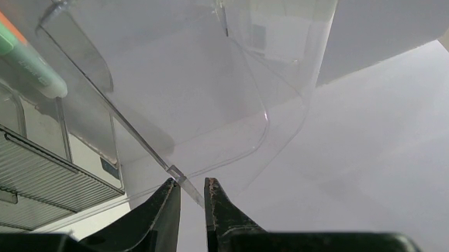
Moving forward 400 millimeters along where it's aimed, does the hand stay short of the mint-green marker located at [15, 46]? Yes or no? no
Left or right of the gripper: the orange marker located at [2, 18]? left
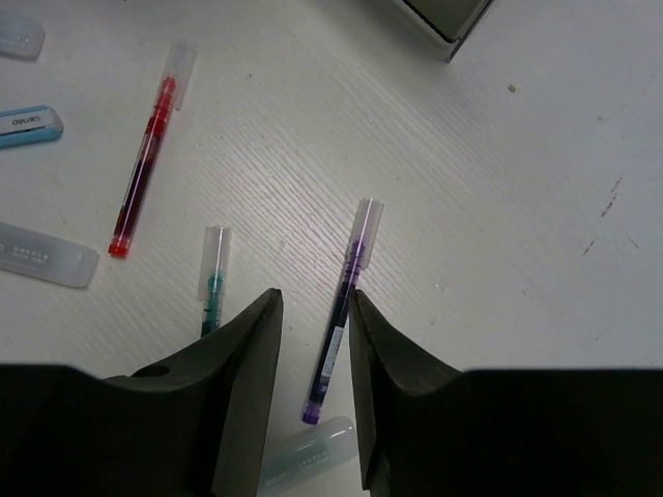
Moving forward 63 millimeters along where it's aimed, does the hand stay short of the red pen located at [145, 177]? Yes or no? yes
Left or right of the gripper: the green pen located at [214, 280]? left
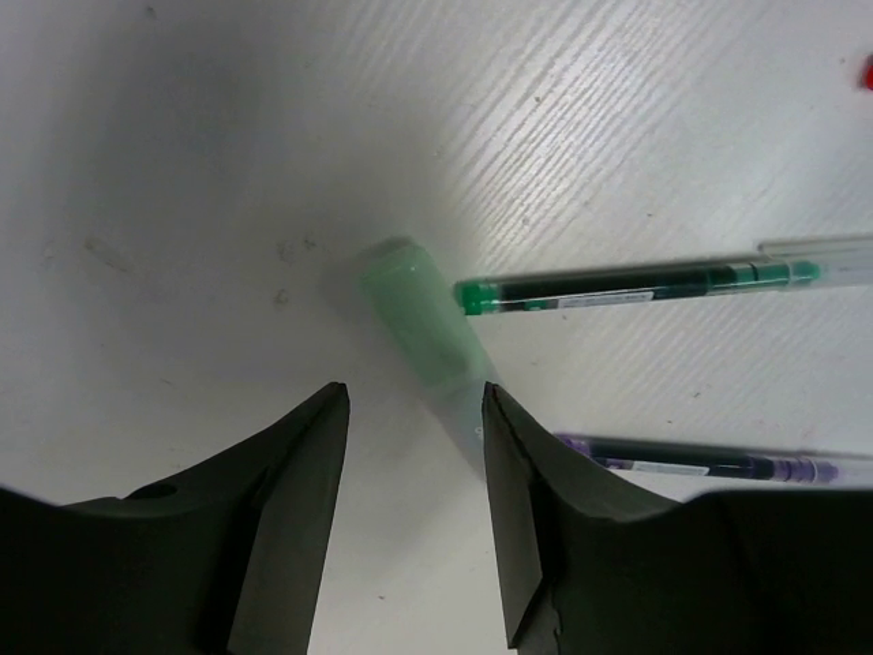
Moving forward 56 millimeters along where it's aimed, does the hand stay short of the green pen located at [641, 285]? Yes or no? no
Left or right of the gripper: the green pen located at [641, 285]? right
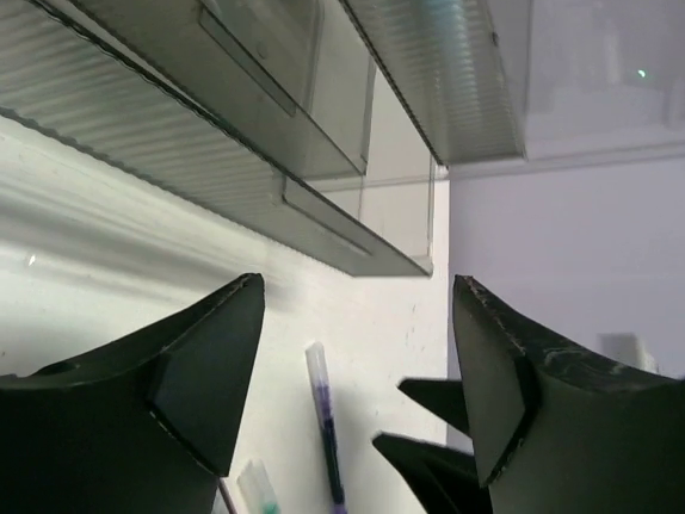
Moving forward 50 millimeters along where it's aimed, does the hand stay short of the purple pen located at [325, 431]? Yes or no? no
Left or right of the gripper: the purple pen located at [325, 431]? left
